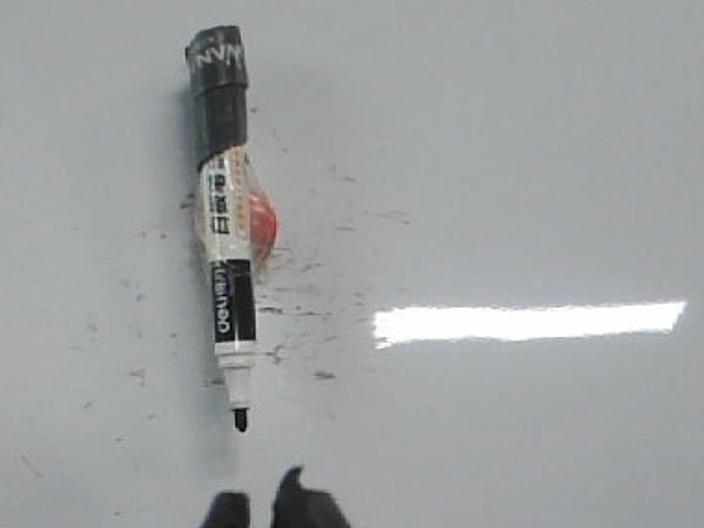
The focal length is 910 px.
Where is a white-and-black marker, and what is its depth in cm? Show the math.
Location: (215, 65)
Edge pixels: (214, 29), (240, 430)
Size in the image = √((240 - 214)² + (430 - 29)²) = 402 px
Physical size ≈ 13.5 cm
Distance = focal length · physical size / size in the image = 910 · 13.5 / 402 = 30.6 cm
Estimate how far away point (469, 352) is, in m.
0.328
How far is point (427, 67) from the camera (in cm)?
33.2
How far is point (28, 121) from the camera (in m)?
0.337
